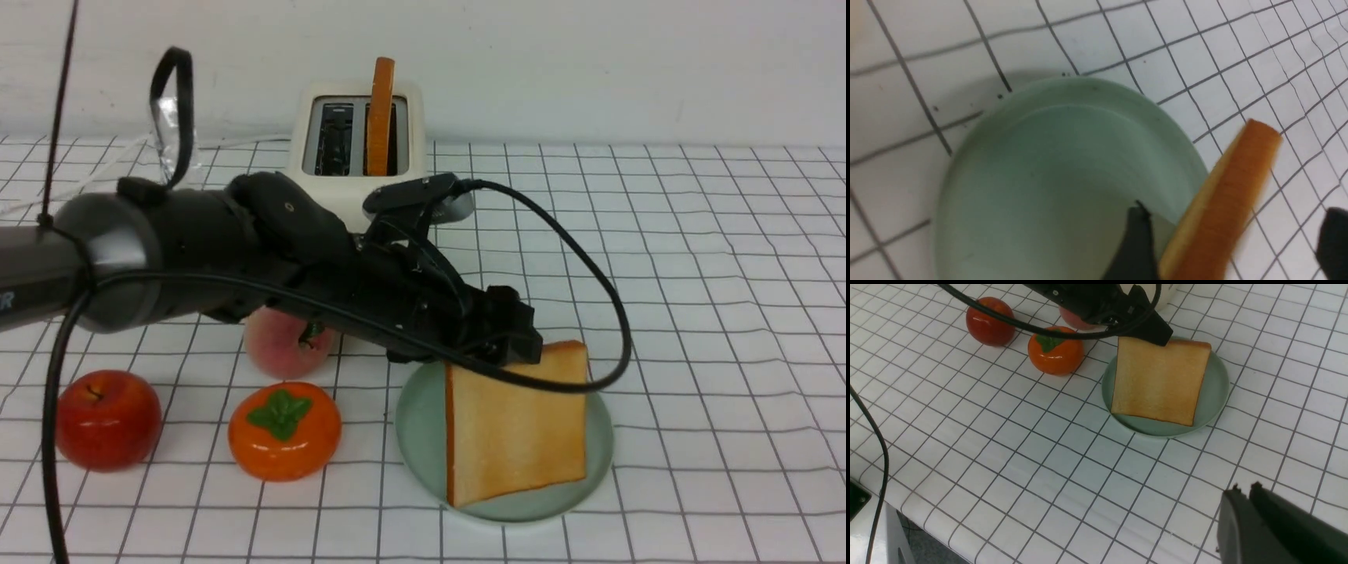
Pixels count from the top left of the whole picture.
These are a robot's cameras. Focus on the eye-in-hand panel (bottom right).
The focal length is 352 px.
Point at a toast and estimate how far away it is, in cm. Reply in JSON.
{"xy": [1161, 381], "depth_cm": 49.1}
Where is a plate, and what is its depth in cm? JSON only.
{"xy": [1216, 389], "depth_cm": 51.9}
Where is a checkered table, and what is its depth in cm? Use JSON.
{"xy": [1044, 439], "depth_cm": 52.9}
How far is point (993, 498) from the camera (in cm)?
49.4
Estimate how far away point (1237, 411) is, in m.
0.503
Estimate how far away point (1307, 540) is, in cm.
8.2
